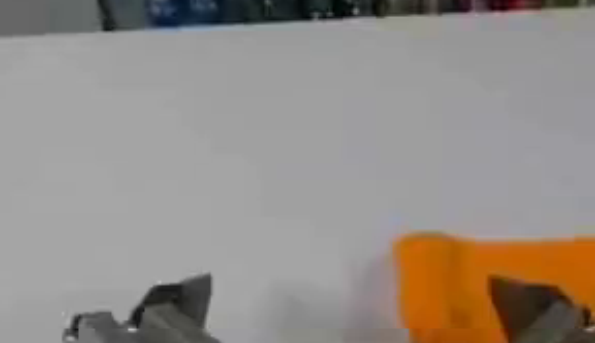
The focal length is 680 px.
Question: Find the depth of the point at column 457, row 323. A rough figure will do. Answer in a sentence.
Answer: The depth of the point at column 457, row 323 is 26cm.

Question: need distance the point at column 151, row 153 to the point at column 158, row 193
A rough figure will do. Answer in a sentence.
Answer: Measured in 3D, the distance from the point at column 151, row 153 to the point at column 158, row 193 is 4cm.

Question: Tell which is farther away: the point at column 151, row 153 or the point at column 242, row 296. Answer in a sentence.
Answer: Measured from the camera, the farther of the point at column 151, row 153 and the point at column 242, row 296 is the point at column 151, row 153.

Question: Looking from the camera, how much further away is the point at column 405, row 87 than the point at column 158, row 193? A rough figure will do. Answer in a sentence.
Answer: Relative to the camera, the point at column 405, row 87 is deeper than the point at column 158, row 193 by 7cm.

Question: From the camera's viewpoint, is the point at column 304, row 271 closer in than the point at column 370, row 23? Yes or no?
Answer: yes

